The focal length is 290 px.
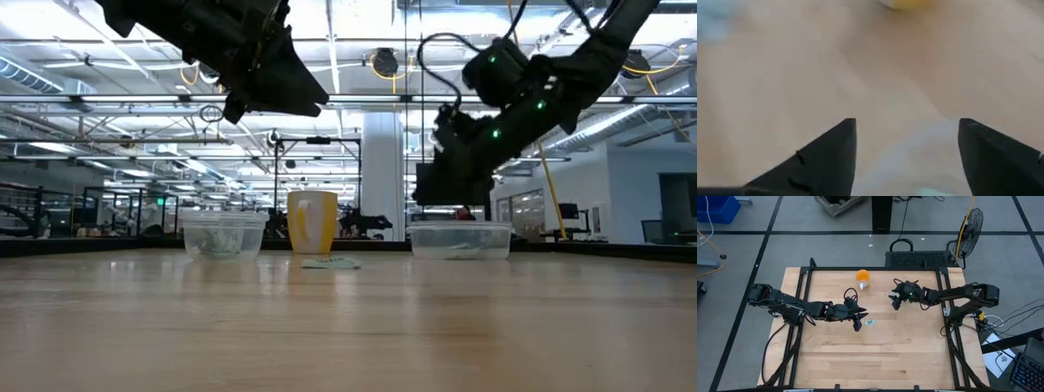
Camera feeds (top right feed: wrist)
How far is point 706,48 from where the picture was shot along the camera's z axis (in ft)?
0.88

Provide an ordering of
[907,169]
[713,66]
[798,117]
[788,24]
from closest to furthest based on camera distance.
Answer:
[907,169] < [798,117] < [713,66] < [788,24]

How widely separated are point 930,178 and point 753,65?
6.78 inches

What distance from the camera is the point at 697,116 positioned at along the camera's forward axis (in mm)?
226

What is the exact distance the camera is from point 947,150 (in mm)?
194

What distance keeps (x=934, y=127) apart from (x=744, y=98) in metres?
0.15

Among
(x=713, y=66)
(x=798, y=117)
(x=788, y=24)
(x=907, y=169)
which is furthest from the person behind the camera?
(x=788, y=24)

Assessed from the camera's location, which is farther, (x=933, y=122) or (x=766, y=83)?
(x=766, y=83)

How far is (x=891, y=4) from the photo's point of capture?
0.872 feet

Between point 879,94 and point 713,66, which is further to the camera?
point 713,66

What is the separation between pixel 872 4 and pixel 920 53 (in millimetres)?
78

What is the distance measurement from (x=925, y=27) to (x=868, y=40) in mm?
53

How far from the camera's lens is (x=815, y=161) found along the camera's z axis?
73 mm

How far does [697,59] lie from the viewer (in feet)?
0.85

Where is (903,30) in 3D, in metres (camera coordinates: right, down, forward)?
(0.030, -0.061, 0.256)

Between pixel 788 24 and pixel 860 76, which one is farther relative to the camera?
pixel 788 24

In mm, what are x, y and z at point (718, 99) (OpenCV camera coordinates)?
(-121, 1, 233)

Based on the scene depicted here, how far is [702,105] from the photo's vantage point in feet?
0.76

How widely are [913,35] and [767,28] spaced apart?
13.8cm

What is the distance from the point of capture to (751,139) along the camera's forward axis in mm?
211

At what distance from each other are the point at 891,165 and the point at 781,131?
0.08 metres

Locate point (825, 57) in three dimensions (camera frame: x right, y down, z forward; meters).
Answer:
(-0.038, -0.035, 0.247)

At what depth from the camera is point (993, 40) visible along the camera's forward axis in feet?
0.79
